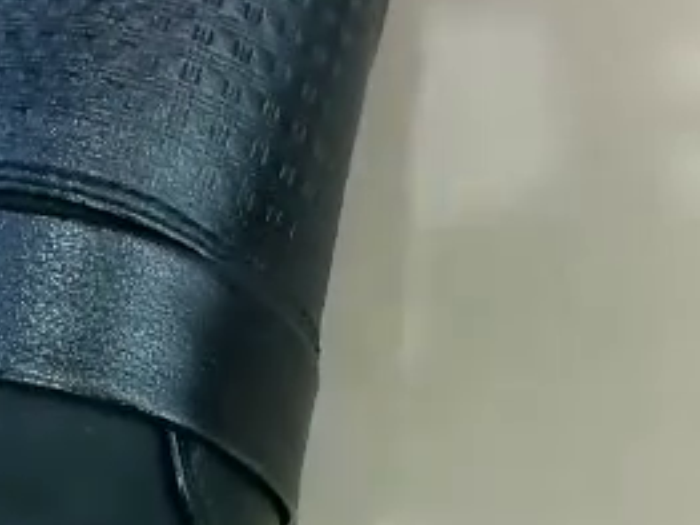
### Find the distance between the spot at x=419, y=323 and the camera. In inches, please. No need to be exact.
Approximately 9 inches.

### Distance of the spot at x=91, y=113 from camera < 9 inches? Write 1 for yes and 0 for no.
1

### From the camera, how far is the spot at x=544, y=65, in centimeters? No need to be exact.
That's 20 centimeters.

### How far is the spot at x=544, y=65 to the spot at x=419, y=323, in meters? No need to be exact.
Somewhere around 0.07 meters.

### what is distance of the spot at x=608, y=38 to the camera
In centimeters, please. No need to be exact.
20 centimeters or so.

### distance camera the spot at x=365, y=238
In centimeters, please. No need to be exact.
22 centimeters from the camera.

